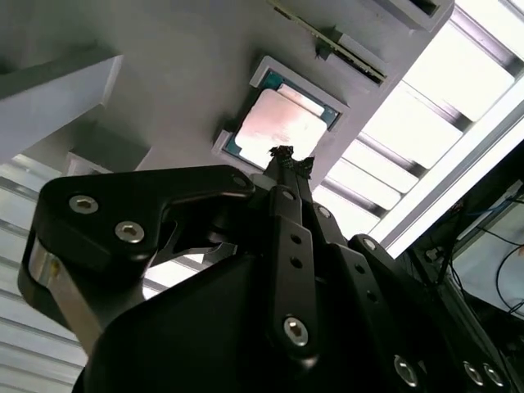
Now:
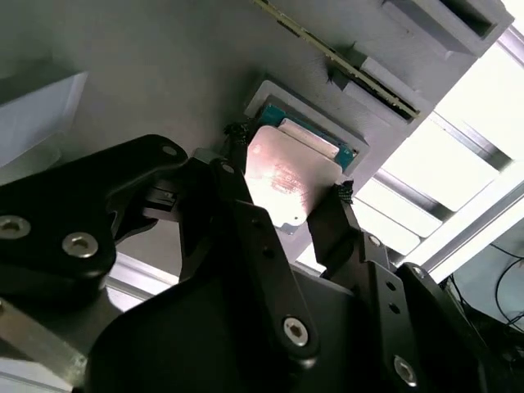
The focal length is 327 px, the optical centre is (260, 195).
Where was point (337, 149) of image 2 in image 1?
[323, 109]
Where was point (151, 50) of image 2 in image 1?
[175, 35]
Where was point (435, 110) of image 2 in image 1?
[405, 81]
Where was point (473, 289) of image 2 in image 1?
[474, 277]
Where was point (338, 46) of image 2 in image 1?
[323, 27]
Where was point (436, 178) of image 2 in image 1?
[411, 140]
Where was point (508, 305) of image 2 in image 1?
[508, 293]
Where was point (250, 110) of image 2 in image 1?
[254, 81]
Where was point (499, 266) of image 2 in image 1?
[498, 254]
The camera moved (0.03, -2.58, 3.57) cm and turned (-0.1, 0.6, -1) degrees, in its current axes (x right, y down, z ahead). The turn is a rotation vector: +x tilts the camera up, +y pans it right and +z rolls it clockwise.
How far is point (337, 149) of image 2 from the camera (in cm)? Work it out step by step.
In image 1: (323, 109)
Lens distortion: small
Corrected for the turn = (323, 109) rotated by (0.1, -0.6, 1) degrees = (321, 110)
Shift in y = 110 − 149 = -39 px
Pixels from centre = 110 − 195 = -85 px
Depth = (focal length × move down − pixels from centre × move ahead) ÷ shift = (327 × (-2.58) − (-85) × 3.57) ÷ (-39) = (-843.66 − (-303.45)) ÷ (-39) = -540.21 ÷ (-39) = 13.9 cm
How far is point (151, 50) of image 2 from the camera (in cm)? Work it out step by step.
In image 1: (175, 35)
Lens distortion: small
Corrected for the turn = (175, 35) rotated by (0.1, -0.6, 1) degrees = (174, 32)
Shift in x = 174 − 151 = 23 px
Pixels from centre = 174 − 260 = -86 px
Depth = (focal length × move right − pixels from centre × move ahead) ÷ shift = (327 × 0.03 − (-86) × 3.57) ÷ 23 = (9.81 − (-307.02)) ÷ 23 = 316.83 ÷ 23 = 13.8 cm
